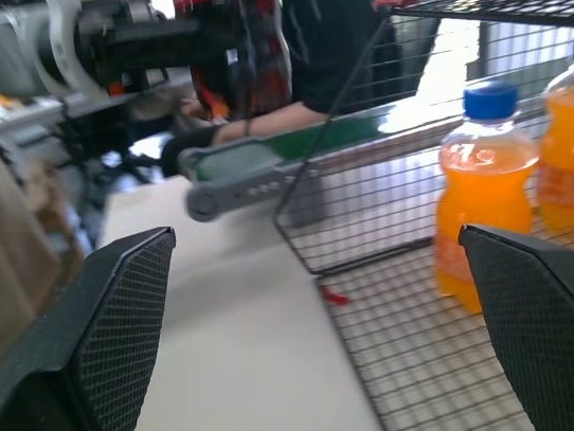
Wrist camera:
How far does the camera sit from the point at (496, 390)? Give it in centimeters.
25
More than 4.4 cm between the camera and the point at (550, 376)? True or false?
True.
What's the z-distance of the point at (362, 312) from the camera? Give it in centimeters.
33
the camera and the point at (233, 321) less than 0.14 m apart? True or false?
False.
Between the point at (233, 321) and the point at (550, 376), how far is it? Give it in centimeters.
30
